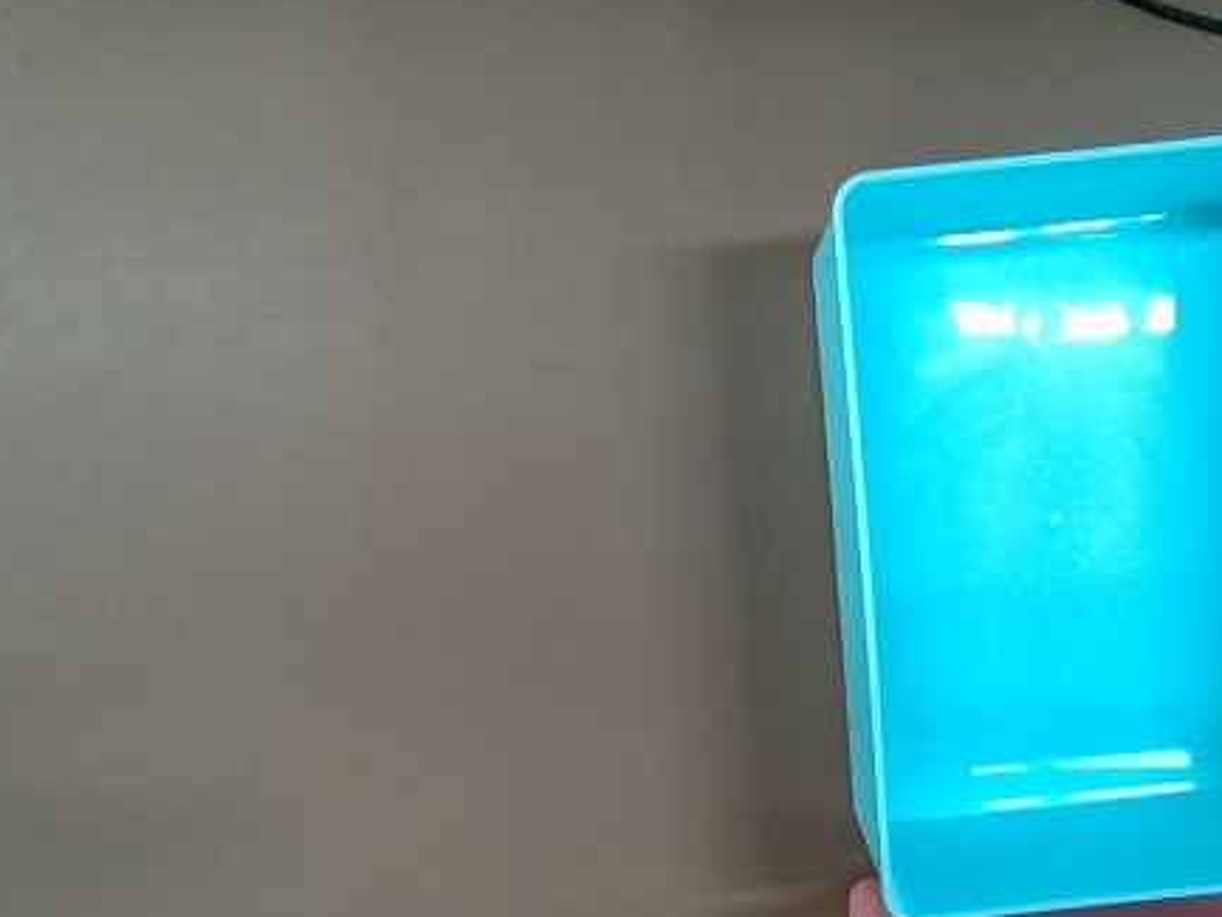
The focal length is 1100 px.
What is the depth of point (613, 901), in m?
0.570
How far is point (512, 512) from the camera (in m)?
0.552
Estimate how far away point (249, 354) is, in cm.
54.5
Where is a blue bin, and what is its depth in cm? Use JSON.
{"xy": [1127, 373], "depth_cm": 54.4}
